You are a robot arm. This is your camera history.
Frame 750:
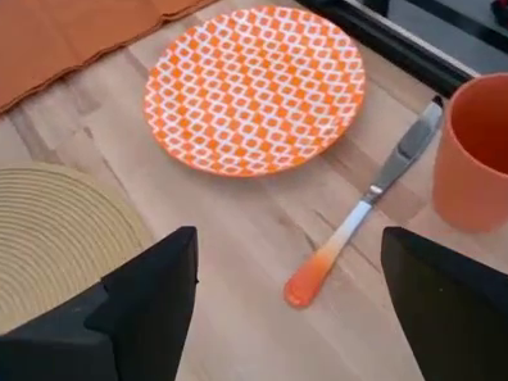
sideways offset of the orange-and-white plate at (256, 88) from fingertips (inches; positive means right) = -0.4
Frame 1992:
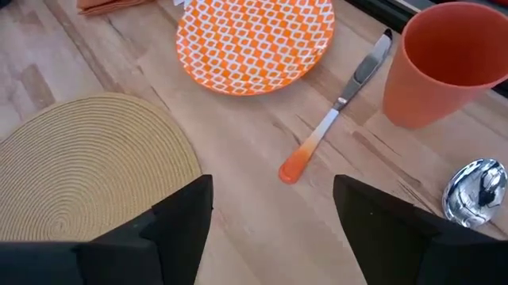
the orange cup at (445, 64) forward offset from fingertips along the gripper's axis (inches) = 6.0
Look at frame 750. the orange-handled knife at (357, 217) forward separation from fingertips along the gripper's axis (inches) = 8.0
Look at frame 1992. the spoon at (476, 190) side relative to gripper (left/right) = right
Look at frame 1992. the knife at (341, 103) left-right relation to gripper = right
